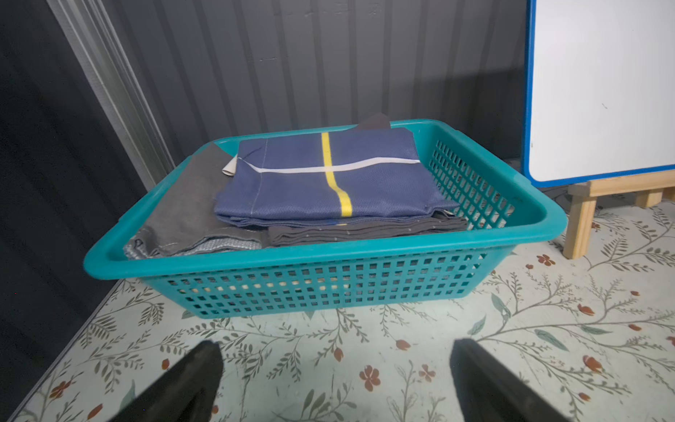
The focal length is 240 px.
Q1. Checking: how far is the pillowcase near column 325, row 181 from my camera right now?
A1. 9.7 in

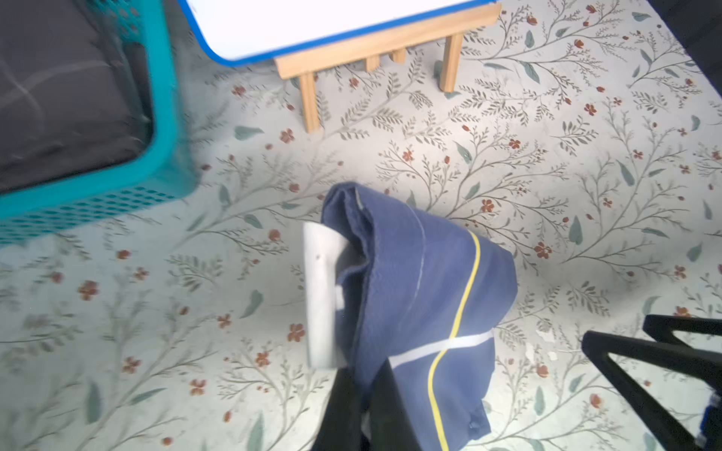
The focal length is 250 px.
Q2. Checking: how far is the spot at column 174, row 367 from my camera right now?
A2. 8.8 in

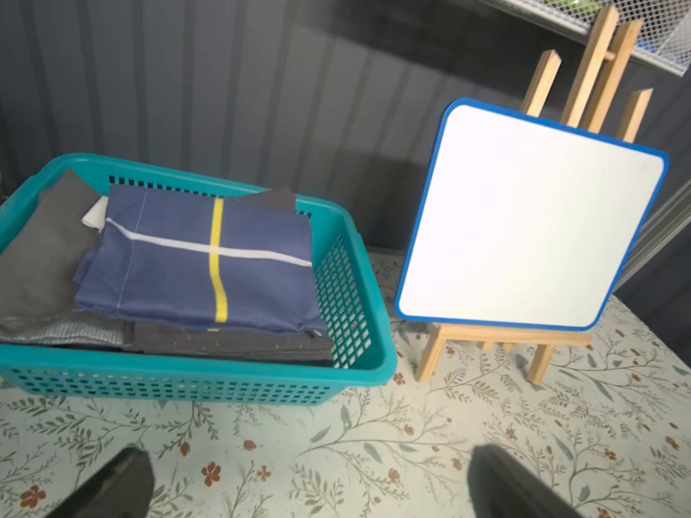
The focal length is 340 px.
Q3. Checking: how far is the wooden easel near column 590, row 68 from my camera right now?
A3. 14.3 in

